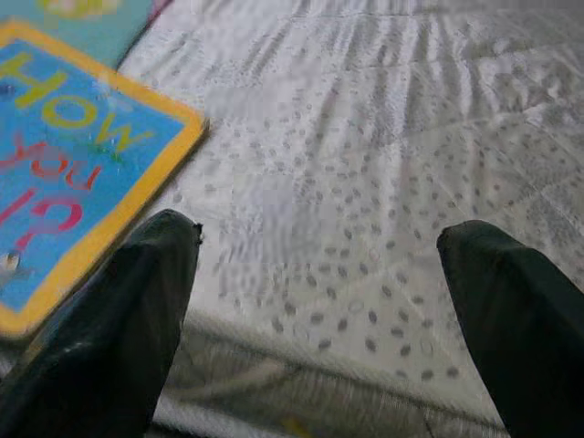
Give the depth of point <380, 354> relative to the camera. Answer: 22.1 cm.
I want to know how far point <531, 80> is from point <353, 232>. Answer: 39.2 cm.
Let me know the depth of point <284, 187>. Answer: 27.4 cm.
Which one is more distant from the lens: point <474, 122> or point <47, 281>? Answer: Point <474, 122>.
How far from the camera would you say point <534, 258> is? Answer: 7.2 cm.
